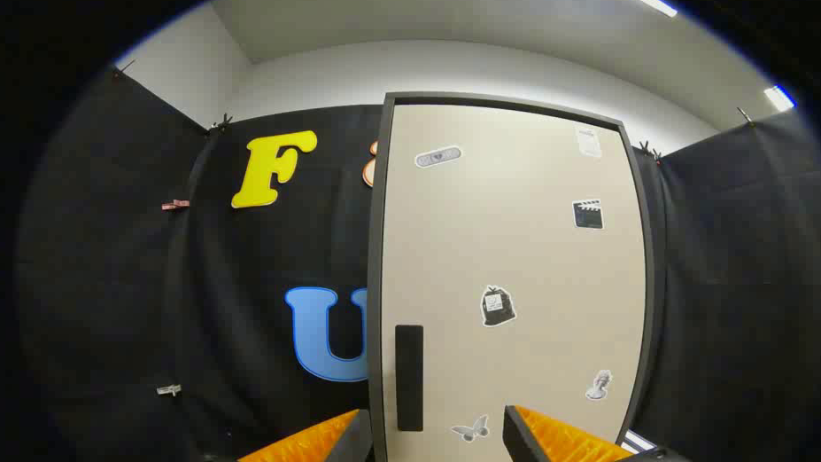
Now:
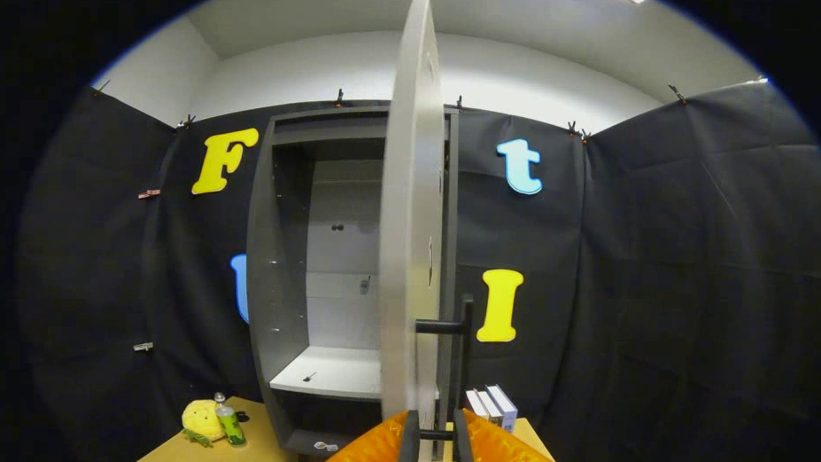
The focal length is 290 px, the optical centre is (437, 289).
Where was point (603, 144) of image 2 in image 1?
[678, 166]
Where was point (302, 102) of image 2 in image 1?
[371, 107]
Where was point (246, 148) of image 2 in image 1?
[302, 154]
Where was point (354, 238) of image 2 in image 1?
hidden
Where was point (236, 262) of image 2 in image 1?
[294, 293]
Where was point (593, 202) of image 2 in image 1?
[674, 225]
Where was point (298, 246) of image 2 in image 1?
hidden
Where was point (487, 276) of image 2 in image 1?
hidden
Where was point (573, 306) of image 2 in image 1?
[658, 333]
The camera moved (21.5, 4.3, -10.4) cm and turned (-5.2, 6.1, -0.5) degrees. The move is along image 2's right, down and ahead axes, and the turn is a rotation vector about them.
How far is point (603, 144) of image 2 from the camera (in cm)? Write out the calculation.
Match in image 1: (678, 166)
Lens distortion: too large to triangulate
Depth ≈ 89.7 cm
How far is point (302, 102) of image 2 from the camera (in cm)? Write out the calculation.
Match in image 1: (371, 107)
Lens distortion: too large to triangulate
Depth ≈ 77.1 cm
